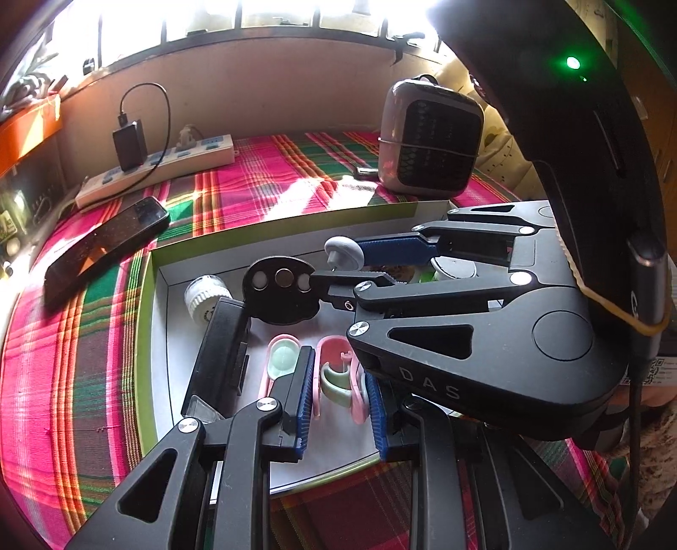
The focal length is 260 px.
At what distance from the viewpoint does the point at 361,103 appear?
16.70 inches

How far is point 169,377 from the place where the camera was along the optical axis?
117mm

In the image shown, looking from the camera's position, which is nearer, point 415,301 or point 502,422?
point 502,422

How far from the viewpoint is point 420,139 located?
22.3 cm

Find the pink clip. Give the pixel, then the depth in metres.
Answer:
(339,372), 0.115 metres

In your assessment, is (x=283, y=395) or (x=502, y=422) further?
(x=283, y=395)

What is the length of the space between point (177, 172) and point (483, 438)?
386 mm

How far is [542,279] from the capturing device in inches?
2.45

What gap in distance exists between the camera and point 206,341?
10.8 centimetres

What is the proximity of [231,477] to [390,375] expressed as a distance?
5.5 centimetres

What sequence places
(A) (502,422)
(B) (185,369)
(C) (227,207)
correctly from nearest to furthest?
1. (A) (502,422)
2. (B) (185,369)
3. (C) (227,207)

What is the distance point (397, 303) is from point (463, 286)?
0.024 metres

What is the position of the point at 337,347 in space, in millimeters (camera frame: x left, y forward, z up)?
(0, 121, -28)

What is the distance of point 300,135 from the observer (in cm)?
41.0

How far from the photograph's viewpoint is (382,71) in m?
0.378

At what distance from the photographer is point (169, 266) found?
0.483ft

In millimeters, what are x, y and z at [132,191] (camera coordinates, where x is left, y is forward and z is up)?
(277, 252, 129)

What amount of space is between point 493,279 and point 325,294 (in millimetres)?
90
